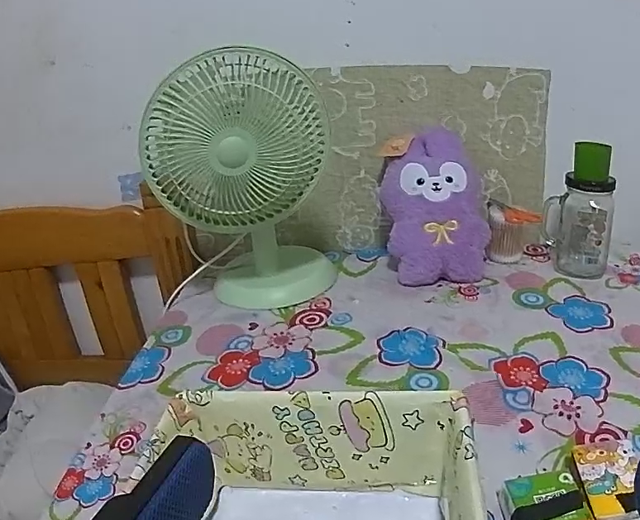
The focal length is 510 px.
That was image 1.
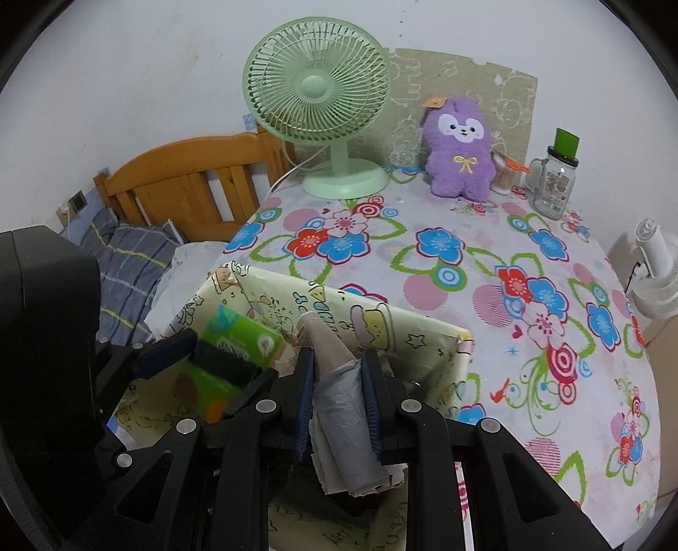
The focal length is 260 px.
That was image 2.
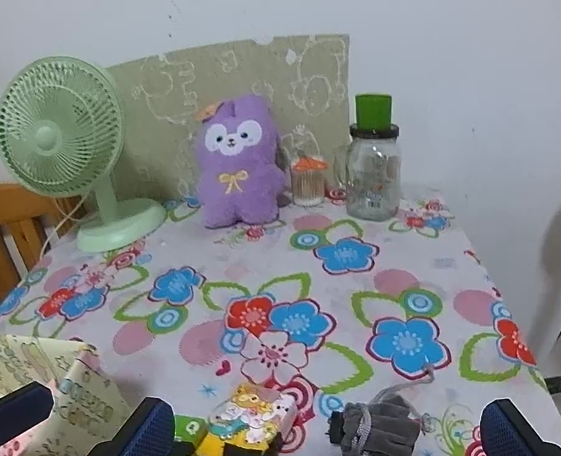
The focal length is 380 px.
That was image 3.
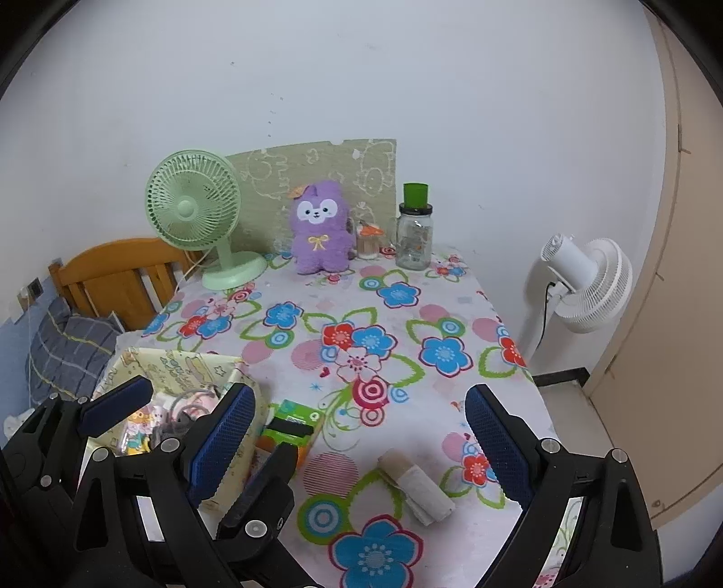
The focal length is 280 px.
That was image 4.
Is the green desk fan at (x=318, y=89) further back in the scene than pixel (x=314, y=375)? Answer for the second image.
Yes
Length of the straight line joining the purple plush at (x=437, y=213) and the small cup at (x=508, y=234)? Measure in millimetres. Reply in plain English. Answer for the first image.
Best guess: 125 mm.
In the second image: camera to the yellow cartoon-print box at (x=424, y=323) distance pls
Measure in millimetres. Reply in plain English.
It's roughly 157 mm from the lens.
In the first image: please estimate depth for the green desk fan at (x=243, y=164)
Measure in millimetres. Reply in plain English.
Roughly 548 mm from the viewpoint.
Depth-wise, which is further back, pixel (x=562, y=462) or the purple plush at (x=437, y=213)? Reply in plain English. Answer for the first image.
The purple plush at (x=437, y=213) is farther.
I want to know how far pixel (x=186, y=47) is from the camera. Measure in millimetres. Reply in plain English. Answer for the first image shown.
Estimated at 724 mm.
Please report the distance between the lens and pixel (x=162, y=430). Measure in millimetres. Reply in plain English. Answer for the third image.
Maybe 99 mm.
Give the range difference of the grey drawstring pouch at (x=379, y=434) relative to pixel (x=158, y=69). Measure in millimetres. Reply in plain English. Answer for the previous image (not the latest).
Around -417 mm, I think.
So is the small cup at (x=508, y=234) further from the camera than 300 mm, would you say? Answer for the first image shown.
Yes
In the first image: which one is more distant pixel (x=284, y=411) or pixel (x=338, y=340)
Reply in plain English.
Pixel (x=338, y=340) is further away.
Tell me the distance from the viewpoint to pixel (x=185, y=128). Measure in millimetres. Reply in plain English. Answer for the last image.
Pixel (x=185, y=128) sits about 519 mm away.
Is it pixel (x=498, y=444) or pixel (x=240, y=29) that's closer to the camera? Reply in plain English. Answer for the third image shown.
That would be pixel (x=498, y=444).
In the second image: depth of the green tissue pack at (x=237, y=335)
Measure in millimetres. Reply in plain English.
I'd say 156 mm.
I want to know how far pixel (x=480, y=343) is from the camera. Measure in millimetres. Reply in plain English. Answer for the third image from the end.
Pixel (x=480, y=343) sits about 243 mm away.
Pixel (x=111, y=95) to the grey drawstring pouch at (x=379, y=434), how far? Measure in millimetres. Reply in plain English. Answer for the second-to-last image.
512 mm
